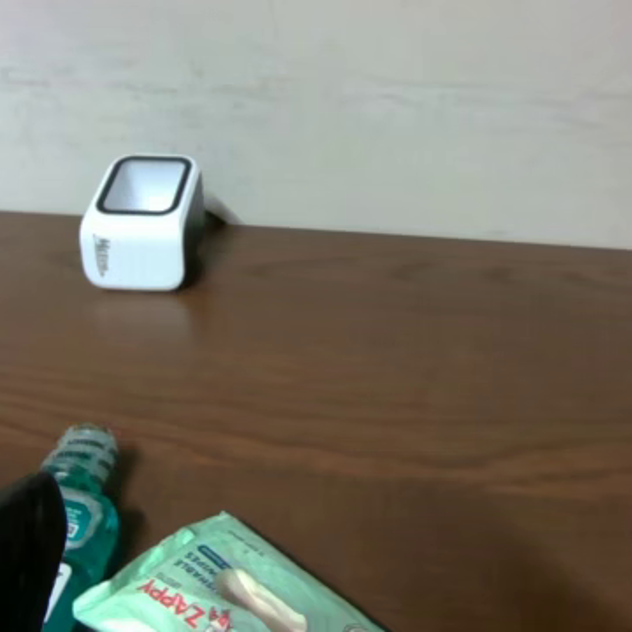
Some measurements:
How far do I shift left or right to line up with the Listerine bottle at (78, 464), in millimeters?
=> Left 131 mm
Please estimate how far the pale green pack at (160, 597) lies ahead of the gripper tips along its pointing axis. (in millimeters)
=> 79 mm
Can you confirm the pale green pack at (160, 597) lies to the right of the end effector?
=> No
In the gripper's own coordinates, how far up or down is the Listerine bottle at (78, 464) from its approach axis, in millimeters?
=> Down 113 mm
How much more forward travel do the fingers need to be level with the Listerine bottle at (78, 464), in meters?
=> 0.151 m
